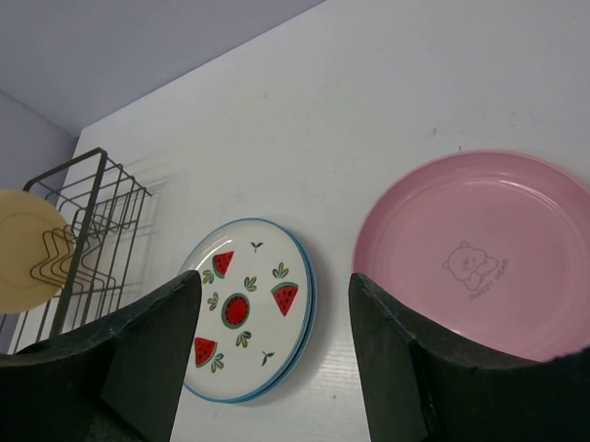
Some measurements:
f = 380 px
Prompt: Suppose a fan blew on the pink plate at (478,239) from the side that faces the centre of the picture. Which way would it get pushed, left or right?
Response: Right.

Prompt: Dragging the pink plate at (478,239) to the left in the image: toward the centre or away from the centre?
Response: Toward the centre.

